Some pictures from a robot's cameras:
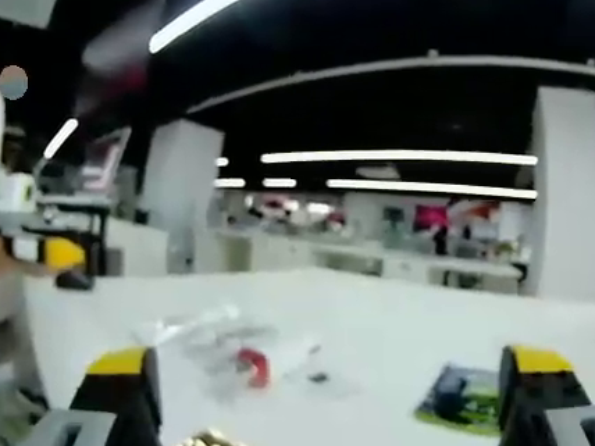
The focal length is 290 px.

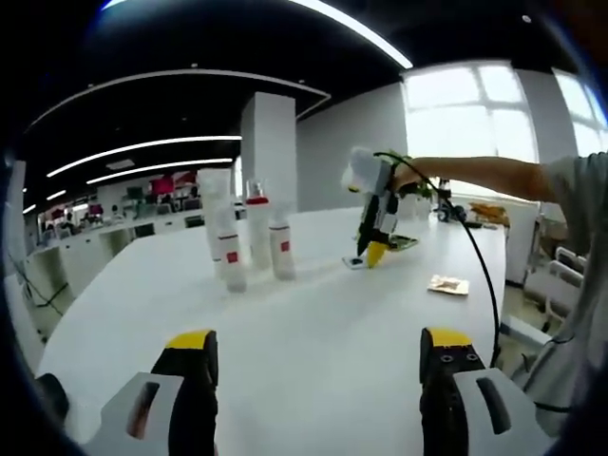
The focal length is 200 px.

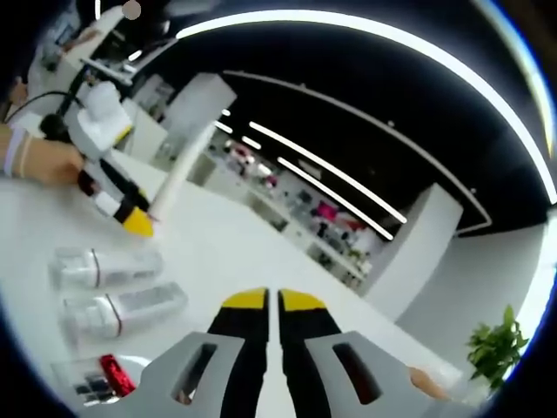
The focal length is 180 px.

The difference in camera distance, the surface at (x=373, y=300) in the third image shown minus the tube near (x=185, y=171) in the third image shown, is one hundred eighty-six centimetres.
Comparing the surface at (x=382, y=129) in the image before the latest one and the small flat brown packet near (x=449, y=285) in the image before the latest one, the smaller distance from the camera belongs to the small flat brown packet near (x=449, y=285) in the image before the latest one.
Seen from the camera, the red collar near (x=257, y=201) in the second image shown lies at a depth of thirty-five centimetres.
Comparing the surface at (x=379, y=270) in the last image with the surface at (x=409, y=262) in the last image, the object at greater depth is the surface at (x=379, y=270) in the last image.
